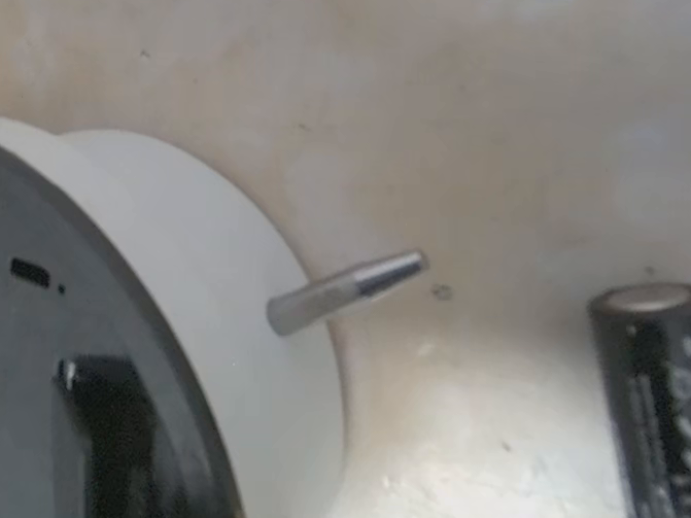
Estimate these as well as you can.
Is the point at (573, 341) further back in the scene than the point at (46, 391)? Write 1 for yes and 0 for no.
1
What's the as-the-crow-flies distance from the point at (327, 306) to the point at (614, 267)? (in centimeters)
4.1 centimeters
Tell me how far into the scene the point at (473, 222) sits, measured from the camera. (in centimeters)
12.5 centimeters
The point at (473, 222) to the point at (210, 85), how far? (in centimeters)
5.2 centimeters
